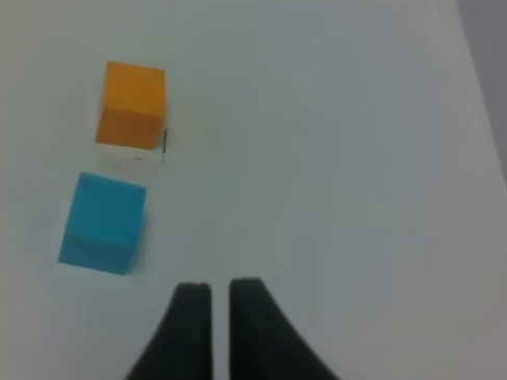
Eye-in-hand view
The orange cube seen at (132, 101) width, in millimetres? ~40 mm
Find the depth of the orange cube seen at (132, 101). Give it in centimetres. ~40.7 cm
